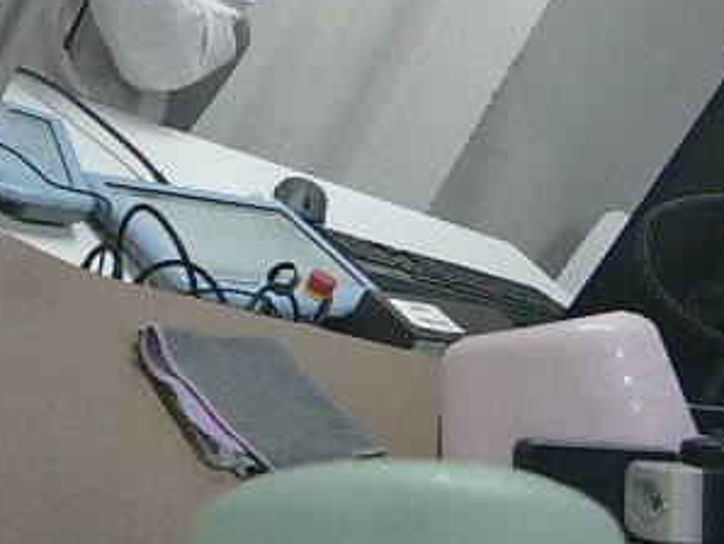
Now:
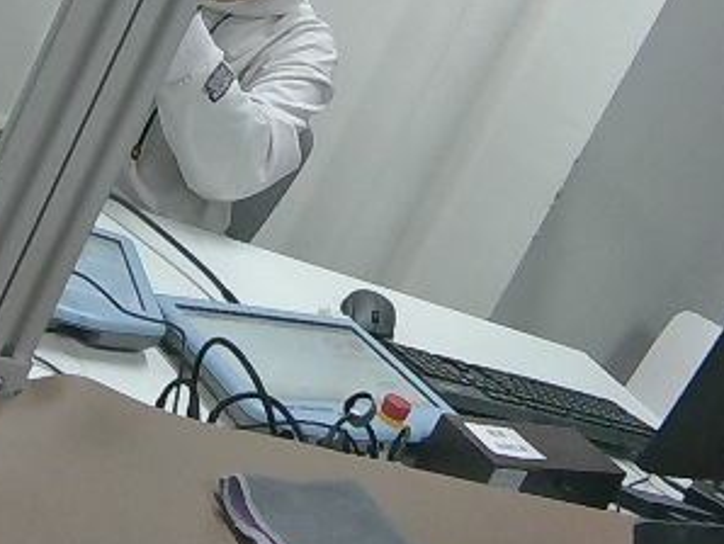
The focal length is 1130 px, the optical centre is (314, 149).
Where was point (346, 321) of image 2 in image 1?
[277, 205]
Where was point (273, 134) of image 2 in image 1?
[207, 24]
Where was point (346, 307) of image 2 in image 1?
[278, 193]
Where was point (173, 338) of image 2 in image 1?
[100, 212]
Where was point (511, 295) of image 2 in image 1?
[446, 193]
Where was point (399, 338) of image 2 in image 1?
[330, 224]
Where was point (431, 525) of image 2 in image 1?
[345, 382]
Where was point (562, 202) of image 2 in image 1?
[499, 103]
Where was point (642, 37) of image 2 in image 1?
out of view
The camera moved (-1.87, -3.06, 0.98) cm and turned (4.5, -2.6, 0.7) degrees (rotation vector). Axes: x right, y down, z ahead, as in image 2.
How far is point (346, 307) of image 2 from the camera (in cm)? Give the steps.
Same point in image 1: (278, 193)
Lens distortion: small
Without the rotation = (278, 193) rotated by (-4.5, 2.6, -0.7) degrees = (330, 282)
Parallax in y = 282 - 307 = -25 px
Pixels from centre = 282 - 149 = 133 px
Depth = (focal length × move down - pixels from centre × move ahead) / parallax = (1130 × (-3.06) - 133 × 0.98) / (-25) = (-3457.8 - 130.34) / (-25) = -3588.14 / (-25) = 143.5 cm
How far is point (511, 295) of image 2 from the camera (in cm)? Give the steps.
Same point in image 1: (446, 193)
Lens distortion: small
Without the rotation = (446, 193) rotated by (-4.5, 2.6, -0.7) degrees = (500, 281)
Parallax in y = 281 - 295 = -14 px
Pixels from centre = 281 - 149 = 132 px
Depth = (focal length × move down - pixels from centre × move ahead) / parallax = (1130 × (-3.06) - 132 × 0.98) / (-14) = (-3457.8 - 129.36) / (-14) = -3587.16 / (-14) = 256.2 cm
